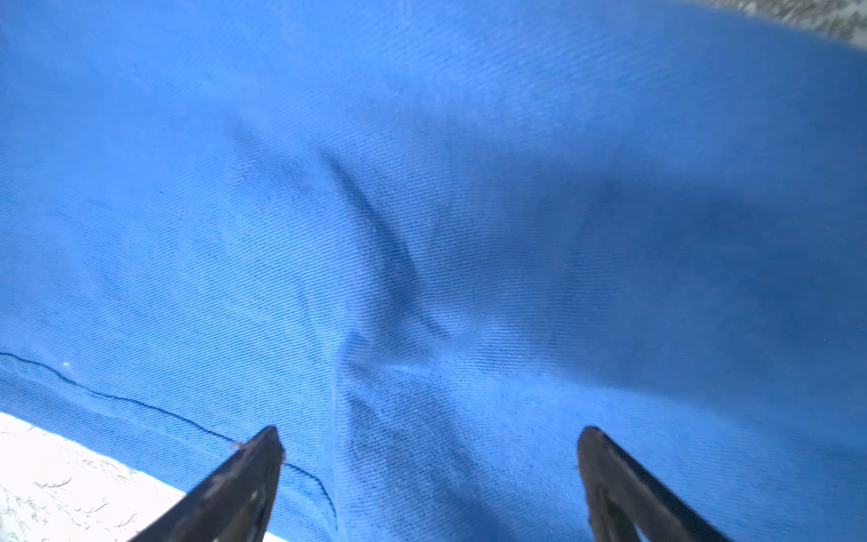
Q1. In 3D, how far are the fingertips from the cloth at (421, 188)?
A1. 84 mm

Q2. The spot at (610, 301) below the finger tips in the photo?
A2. no

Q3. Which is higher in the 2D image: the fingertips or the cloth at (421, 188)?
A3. the cloth at (421, 188)

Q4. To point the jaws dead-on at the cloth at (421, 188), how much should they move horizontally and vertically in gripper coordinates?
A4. 4 mm to the left, 62 mm up

